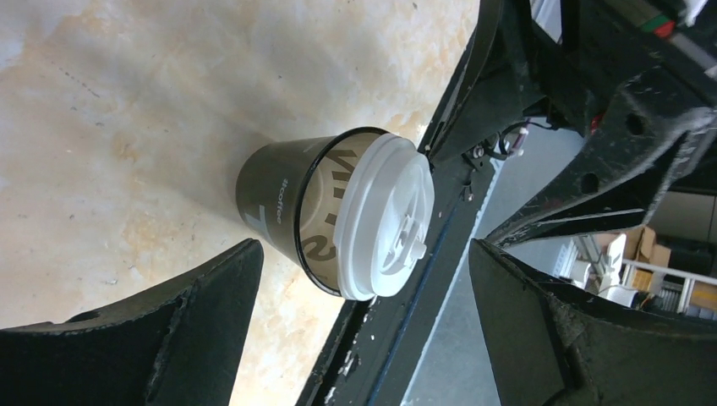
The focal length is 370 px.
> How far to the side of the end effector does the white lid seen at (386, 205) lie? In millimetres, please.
Right 10 millimetres
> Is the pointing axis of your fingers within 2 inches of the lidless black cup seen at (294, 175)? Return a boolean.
True
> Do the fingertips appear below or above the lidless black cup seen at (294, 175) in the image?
Below
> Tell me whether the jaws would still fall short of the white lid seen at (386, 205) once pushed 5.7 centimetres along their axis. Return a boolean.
False
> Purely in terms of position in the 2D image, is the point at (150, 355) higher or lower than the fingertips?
Lower
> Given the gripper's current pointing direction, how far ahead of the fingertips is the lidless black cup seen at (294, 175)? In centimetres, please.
4.2 centimetres
